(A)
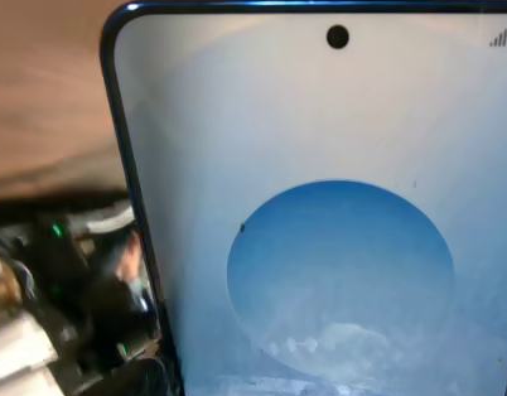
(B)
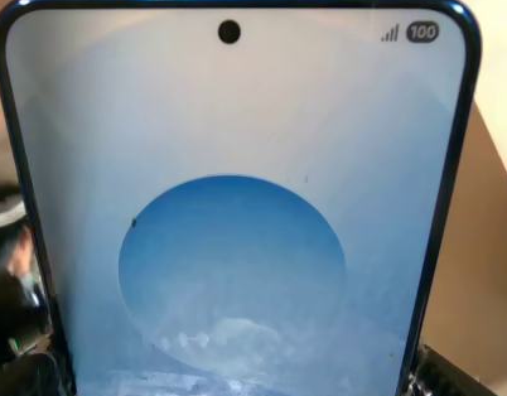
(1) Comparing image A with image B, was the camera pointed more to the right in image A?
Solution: no
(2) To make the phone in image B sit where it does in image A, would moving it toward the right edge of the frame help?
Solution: yes
